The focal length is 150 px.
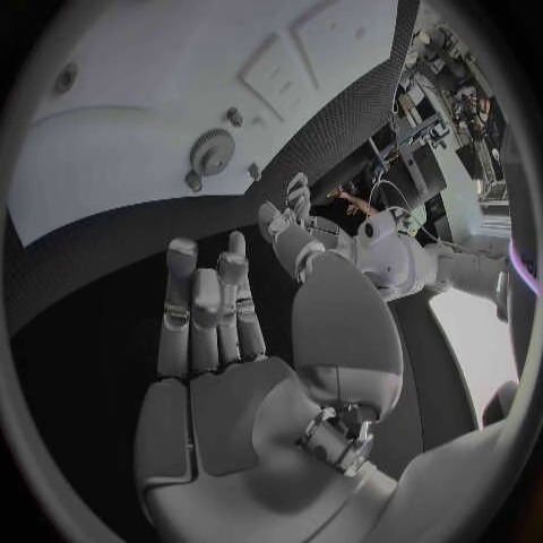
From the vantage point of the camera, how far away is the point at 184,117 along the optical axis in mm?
107

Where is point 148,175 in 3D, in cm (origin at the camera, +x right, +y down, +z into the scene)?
(-13.7, -8.8, 13.3)

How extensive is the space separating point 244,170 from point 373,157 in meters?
1.395

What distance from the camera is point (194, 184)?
18.0cm

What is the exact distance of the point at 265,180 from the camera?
0.356 m

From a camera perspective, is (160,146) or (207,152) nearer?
(160,146)

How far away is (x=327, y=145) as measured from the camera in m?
0.359

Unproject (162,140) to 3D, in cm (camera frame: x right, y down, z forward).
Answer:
(-10.6, -10.6, 11.2)

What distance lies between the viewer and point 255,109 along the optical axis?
0.149 metres

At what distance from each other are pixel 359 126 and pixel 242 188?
38.1 cm

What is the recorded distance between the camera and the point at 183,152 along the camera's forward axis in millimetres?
143

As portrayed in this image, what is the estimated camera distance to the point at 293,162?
0.353m

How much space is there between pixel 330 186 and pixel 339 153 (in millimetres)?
949

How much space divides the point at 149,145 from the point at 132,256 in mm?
210

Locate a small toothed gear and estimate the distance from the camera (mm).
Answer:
(213,148), 154 mm

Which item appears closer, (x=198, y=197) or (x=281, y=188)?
(x=198, y=197)

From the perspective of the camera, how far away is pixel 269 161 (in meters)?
0.286

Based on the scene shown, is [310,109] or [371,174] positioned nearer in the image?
[310,109]
